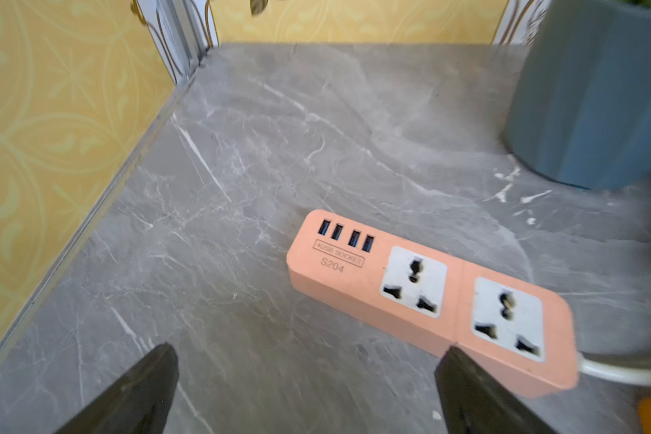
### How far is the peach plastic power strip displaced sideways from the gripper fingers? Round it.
right 7 cm

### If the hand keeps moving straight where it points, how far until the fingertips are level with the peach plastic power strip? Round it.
about 6 cm

